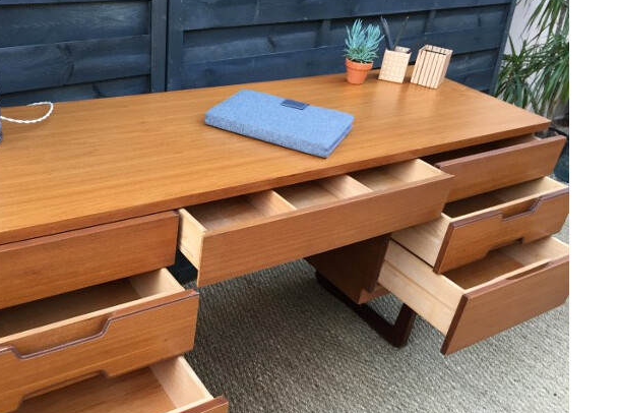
The grey felt clutch bag has a depth from the camera of 1.92 meters.
The distance between the lens and the teak desk is 1.59 meters.
